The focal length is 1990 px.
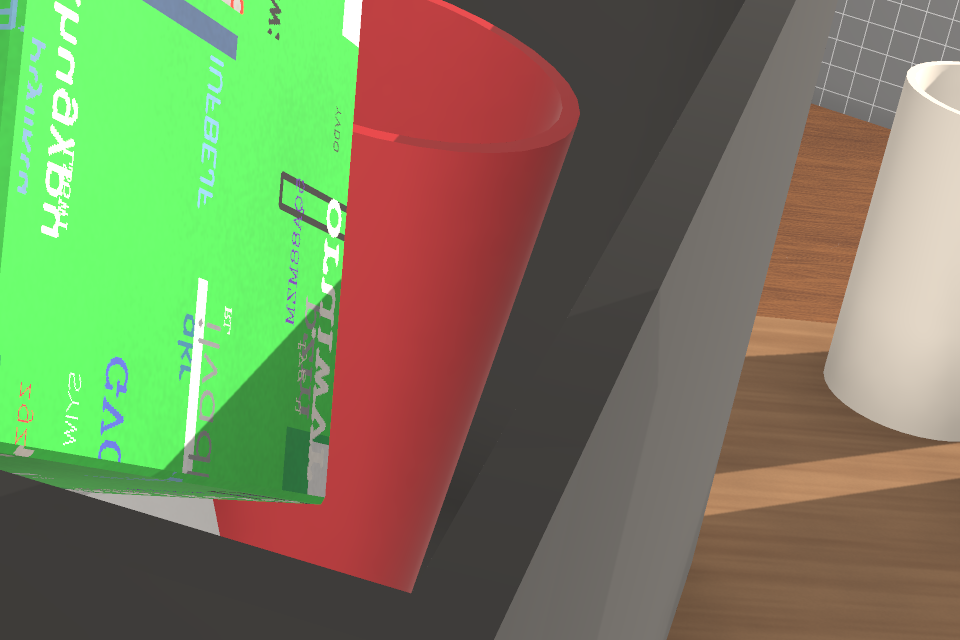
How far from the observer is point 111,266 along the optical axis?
17.8 cm

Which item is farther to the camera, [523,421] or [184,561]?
[523,421]

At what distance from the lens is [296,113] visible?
8.54 inches

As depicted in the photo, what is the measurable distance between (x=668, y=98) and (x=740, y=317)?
0.315ft

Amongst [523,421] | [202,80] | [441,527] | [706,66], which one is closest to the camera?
[523,421]

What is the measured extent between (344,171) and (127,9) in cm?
5.4

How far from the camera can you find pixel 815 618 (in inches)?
21.97

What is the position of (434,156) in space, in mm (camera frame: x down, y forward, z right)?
(-24, 290, -7)

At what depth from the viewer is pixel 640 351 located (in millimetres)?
201

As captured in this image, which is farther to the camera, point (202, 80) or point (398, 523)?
point (398, 523)

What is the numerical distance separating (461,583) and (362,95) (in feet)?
0.714

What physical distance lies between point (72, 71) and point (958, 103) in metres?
0.549

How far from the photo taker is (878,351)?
66.5cm

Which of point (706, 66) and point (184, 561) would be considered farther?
point (706, 66)

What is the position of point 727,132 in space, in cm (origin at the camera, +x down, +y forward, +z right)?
(-2.3, 24.9, 3.1)

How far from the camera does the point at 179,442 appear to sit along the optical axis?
0.629 feet

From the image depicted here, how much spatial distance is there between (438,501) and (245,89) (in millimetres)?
149

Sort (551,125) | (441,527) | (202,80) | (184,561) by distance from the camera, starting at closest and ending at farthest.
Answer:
(184,561)
(202,80)
(551,125)
(441,527)

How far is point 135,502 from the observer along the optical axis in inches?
11.40

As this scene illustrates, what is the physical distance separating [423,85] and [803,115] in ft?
0.502

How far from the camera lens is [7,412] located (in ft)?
0.532

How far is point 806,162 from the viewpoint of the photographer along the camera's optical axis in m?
2.863

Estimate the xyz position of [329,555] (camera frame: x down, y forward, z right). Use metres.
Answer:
(0.038, 0.324, -0.025)
